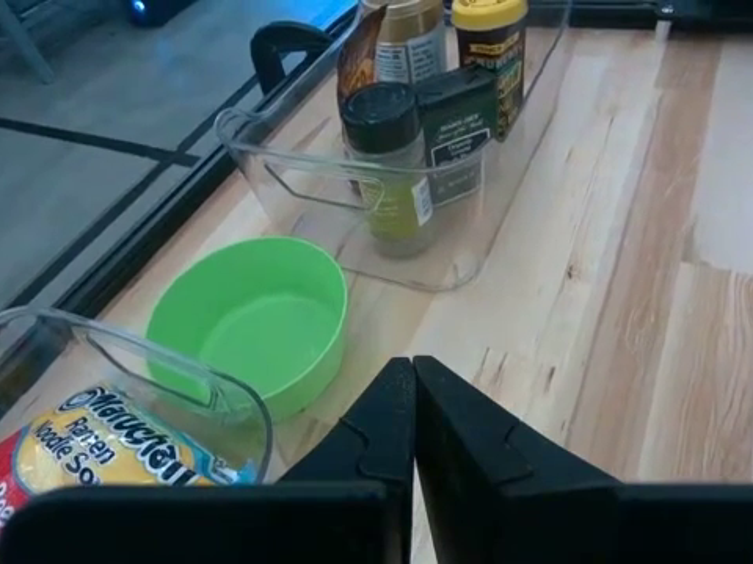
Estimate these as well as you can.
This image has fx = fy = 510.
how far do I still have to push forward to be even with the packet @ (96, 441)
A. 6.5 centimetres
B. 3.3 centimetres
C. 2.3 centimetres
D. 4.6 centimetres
A
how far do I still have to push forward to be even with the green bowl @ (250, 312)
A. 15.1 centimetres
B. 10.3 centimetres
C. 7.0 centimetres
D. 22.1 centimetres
D
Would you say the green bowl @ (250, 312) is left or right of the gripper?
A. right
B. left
B
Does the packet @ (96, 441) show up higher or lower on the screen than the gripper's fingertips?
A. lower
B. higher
A
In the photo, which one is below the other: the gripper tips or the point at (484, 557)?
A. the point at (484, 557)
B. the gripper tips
A
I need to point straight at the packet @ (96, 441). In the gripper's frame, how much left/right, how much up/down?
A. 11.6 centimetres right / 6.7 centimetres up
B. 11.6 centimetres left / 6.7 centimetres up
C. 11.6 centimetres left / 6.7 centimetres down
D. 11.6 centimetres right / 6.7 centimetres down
C
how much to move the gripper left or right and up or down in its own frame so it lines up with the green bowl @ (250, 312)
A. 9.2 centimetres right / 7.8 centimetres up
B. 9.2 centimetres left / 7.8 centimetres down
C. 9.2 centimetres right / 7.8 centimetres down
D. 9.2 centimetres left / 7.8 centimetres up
B
